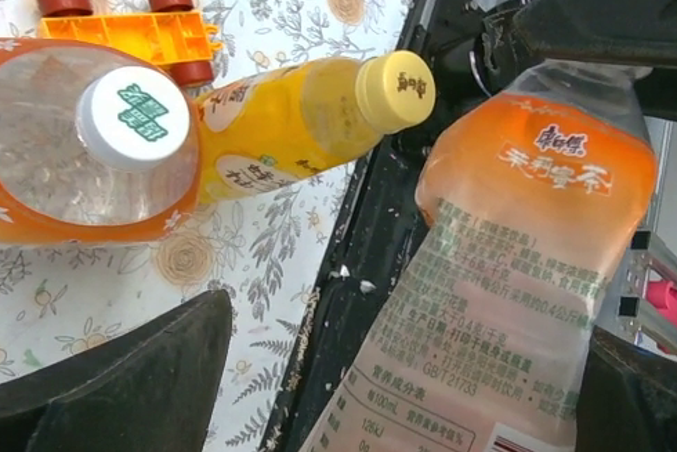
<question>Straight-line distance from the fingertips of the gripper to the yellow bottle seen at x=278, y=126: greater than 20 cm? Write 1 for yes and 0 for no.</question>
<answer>0</answer>
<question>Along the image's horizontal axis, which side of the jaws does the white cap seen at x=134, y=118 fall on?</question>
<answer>left</answer>
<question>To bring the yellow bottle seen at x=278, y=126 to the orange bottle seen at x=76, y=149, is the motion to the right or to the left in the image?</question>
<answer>left</answer>
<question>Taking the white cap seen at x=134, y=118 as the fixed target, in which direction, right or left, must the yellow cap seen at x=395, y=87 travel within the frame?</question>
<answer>left</answer>
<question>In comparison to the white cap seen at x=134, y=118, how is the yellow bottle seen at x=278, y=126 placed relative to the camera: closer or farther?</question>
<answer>farther</answer>
